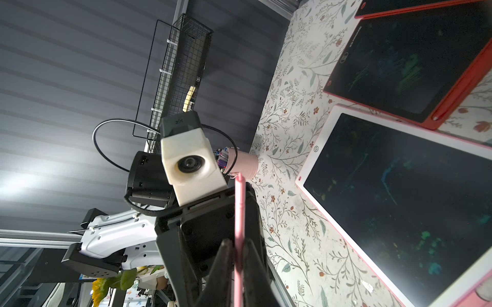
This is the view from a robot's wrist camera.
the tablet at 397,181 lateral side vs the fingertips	right
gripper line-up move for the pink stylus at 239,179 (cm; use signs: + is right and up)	+0, +4
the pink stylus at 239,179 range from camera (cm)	9
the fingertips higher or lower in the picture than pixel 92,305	higher
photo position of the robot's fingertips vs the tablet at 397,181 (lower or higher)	lower
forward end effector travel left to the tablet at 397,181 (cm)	13
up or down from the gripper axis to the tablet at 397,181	down
